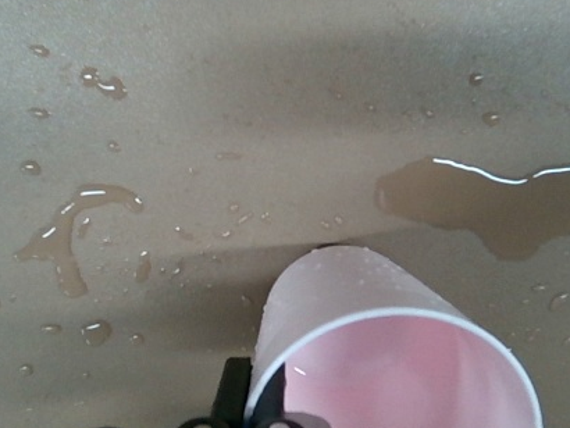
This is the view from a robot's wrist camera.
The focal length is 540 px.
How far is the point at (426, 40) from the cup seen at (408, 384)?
12.4 cm
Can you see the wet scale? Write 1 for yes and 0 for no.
0
